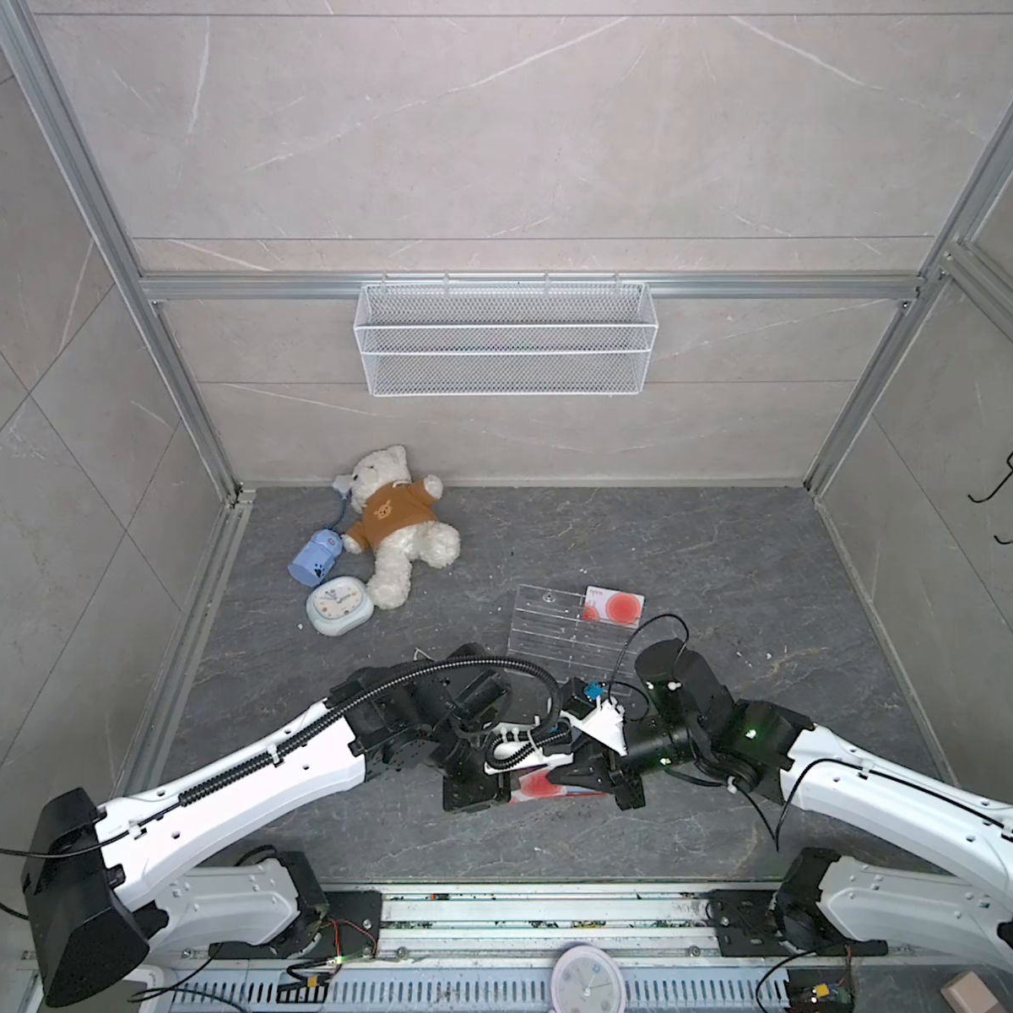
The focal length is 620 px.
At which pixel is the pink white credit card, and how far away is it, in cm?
(600, 604), 94.4 cm
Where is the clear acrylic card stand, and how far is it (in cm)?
(549, 620), 96.9 cm
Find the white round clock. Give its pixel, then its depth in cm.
(585, 978), 69.8 cm
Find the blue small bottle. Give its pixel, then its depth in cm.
(312, 564), 104.6 cm
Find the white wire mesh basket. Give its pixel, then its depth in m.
(439, 346), 0.901 m
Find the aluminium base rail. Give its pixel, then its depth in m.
(428, 950), 0.743 m
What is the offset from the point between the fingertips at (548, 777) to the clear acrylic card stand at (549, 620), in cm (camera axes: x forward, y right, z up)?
25.7, 2.3, 14.9
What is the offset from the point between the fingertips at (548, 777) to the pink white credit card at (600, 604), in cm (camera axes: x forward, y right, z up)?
23.1, 10.0, 17.6
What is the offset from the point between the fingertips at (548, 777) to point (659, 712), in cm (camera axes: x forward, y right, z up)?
-7.3, 11.0, 9.6
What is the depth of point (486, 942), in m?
0.741
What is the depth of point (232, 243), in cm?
90.1
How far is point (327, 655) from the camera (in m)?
0.992
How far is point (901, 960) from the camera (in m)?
0.729
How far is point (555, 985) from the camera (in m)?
0.689
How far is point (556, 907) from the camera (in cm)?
77.1
